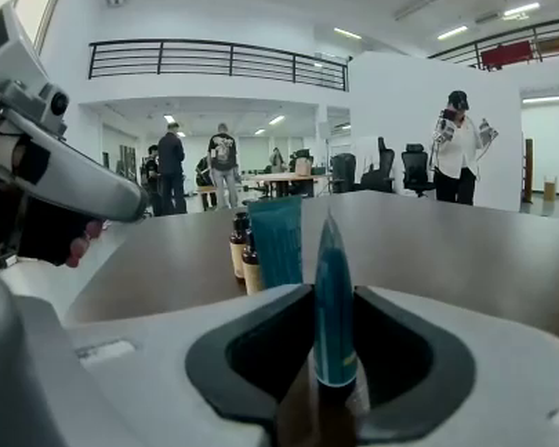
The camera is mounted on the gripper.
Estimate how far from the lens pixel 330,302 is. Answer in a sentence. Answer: From where the picture was taken, pixel 330,302 is about 9.8 cm away.
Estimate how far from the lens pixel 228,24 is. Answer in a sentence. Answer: From where the picture was taken, pixel 228,24 is about 362.9 cm away.
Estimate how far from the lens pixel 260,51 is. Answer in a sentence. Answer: From where the picture was taken, pixel 260,51 is about 394.4 cm away.
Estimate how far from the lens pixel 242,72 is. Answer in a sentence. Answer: From where the picture was taken, pixel 242,72 is about 403.2 cm away.
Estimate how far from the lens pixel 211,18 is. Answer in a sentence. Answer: From where the picture was taken, pixel 211,18 is about 350.0 cm away.
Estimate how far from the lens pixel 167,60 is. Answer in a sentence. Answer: From where the picture was taken, pixel 167,60 is about 350.7 cm away.
